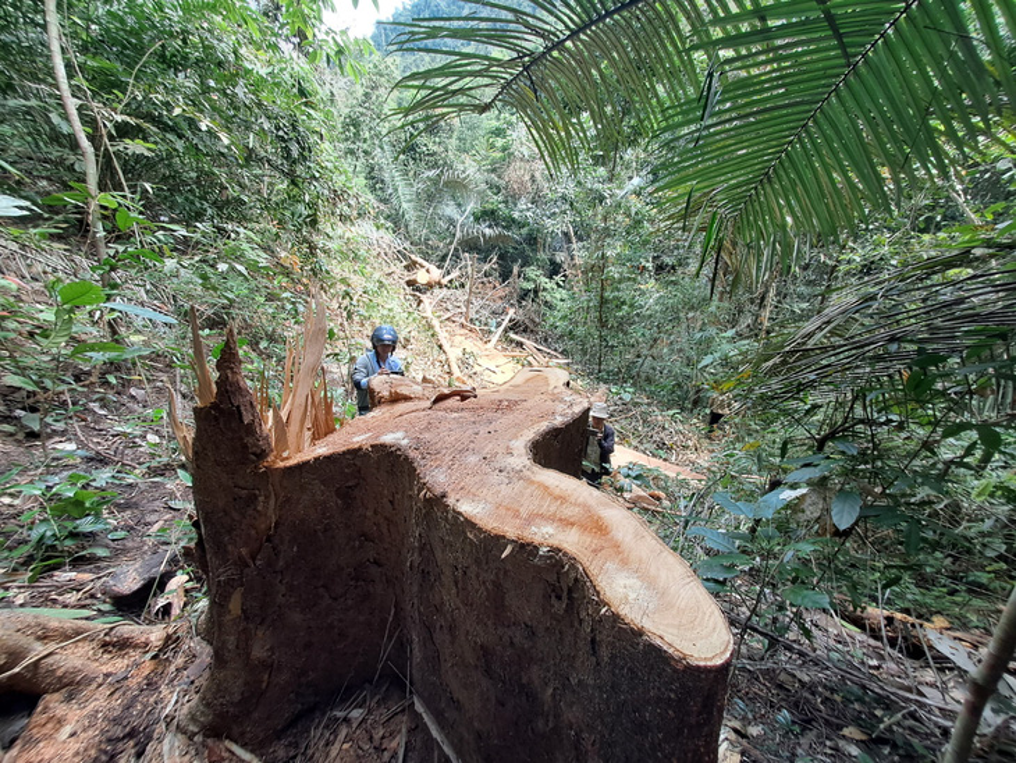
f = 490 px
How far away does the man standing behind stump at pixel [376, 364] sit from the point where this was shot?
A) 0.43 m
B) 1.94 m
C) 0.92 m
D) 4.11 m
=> D
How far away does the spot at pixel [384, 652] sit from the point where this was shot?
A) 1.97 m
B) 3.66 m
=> A
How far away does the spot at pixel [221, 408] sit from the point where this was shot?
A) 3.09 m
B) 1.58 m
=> B
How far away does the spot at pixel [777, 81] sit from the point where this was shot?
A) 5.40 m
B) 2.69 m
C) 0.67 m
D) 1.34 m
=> D
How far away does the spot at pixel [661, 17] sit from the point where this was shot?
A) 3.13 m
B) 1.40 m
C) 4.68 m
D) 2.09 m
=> B
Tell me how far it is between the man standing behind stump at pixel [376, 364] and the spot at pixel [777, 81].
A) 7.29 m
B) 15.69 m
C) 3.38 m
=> C
